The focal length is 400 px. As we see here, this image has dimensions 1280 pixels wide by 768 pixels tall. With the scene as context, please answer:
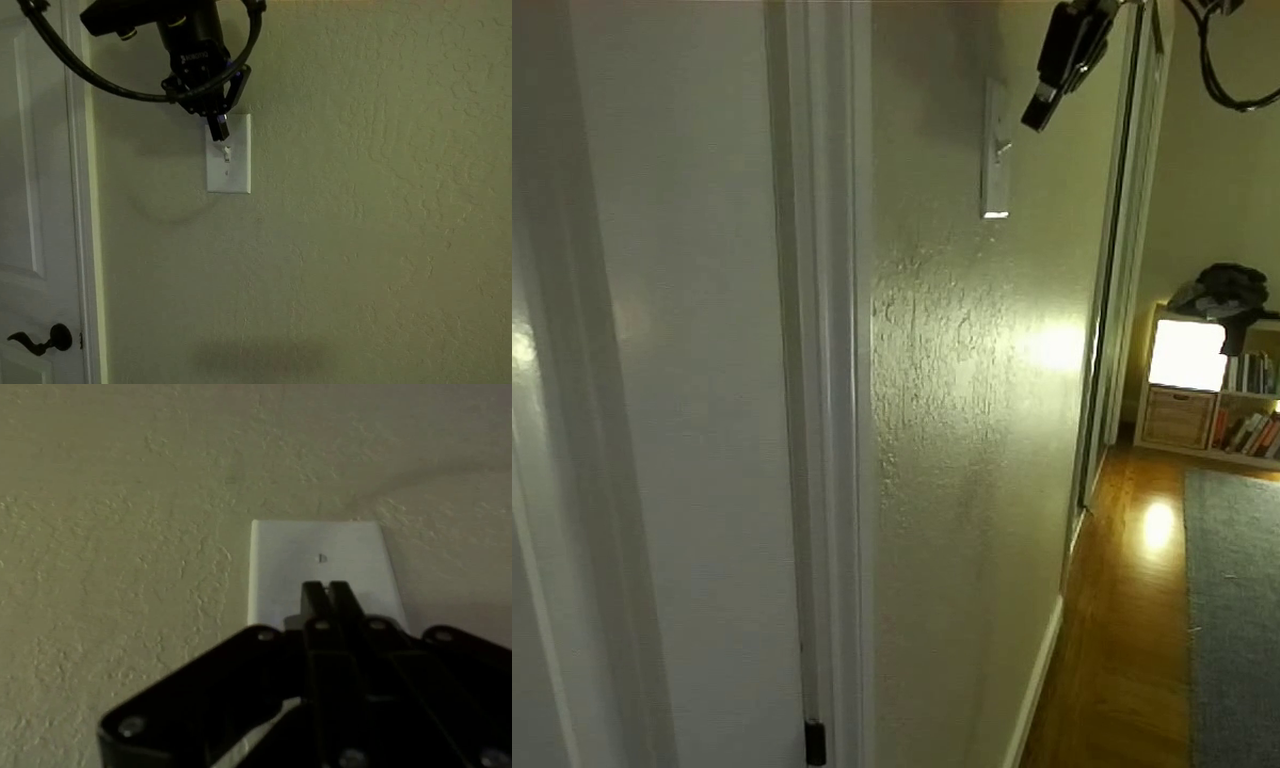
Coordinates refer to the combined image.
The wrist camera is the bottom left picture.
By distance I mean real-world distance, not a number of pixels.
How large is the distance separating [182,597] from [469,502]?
19.9 centimetres

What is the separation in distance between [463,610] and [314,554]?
0.09 metres

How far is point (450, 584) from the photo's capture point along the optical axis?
0.22m

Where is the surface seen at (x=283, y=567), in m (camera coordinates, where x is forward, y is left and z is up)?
(0.227, -0.016, 0.005)

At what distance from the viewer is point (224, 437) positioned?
31.9 centimetres

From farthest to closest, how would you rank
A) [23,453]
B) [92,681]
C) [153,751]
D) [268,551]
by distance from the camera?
[23,453] → [268,551] → [92,681] → [153,751]

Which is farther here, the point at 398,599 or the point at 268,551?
the point at 268,551

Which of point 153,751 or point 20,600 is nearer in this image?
point 153,751

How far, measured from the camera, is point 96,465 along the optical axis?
0.30m

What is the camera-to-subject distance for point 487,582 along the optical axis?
0.23 meters

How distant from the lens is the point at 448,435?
0.32 metres

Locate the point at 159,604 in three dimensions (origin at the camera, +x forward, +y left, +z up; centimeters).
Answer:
(21.5, 5.2, -1.6)

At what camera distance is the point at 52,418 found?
339 millimetres

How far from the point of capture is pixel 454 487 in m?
0.28

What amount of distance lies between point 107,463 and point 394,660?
0.873 feet

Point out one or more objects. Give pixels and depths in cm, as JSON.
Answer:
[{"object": "switch", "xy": [294, 561], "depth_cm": 23.0}]

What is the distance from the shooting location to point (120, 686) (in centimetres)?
18.5

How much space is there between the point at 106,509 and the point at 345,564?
0.16 metres
